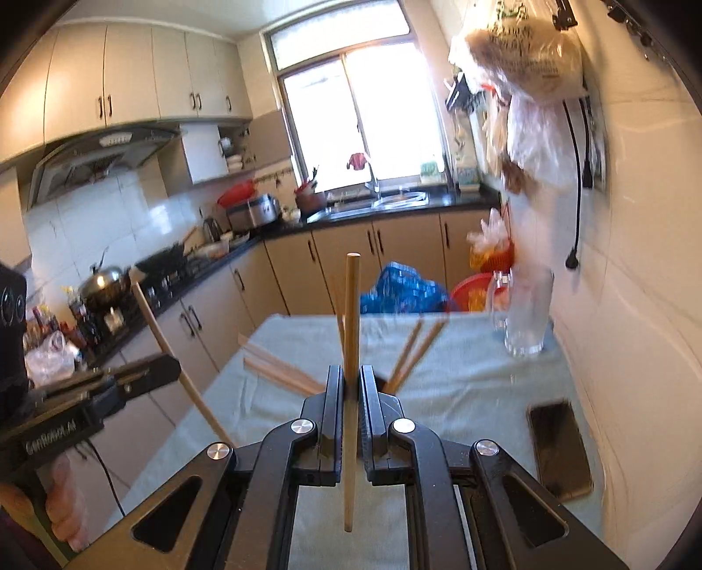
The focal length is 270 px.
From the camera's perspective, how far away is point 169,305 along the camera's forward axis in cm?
100.3

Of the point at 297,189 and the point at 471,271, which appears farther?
the point at 297,189

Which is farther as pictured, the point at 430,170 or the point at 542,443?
the point at 430,170

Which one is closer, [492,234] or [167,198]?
[492,234]

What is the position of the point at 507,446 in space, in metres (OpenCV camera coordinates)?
(0.218, 0.194, 0.279)

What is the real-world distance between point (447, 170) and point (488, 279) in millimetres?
1095

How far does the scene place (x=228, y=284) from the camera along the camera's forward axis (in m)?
1.374

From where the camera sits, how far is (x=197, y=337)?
115.0 centimetres

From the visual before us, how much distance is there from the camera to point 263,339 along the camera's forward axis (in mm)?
656

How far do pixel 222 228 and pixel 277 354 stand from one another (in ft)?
5.622

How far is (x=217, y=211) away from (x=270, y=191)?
469mm

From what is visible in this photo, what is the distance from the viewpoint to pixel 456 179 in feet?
5.014

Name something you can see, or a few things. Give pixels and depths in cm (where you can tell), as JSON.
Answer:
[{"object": "glass", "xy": [527, 316]}, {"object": "towel", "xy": [461, 377], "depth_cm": 41.2}, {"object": "phone", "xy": [557, 447]}]

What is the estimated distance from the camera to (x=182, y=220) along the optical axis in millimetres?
1606

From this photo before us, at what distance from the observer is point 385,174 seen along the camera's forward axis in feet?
6.001

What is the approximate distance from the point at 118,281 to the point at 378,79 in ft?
6.810

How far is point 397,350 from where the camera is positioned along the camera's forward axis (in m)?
0.515

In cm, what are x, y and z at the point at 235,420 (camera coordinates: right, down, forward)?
(-20.1, 21.4, 42.7)
